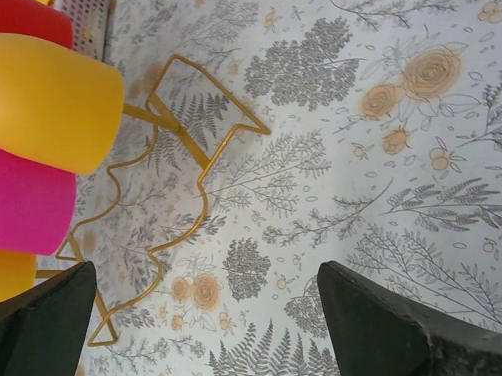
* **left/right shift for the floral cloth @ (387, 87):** 14.6 centimetres to the right
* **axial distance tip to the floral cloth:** 20.8 centimetres
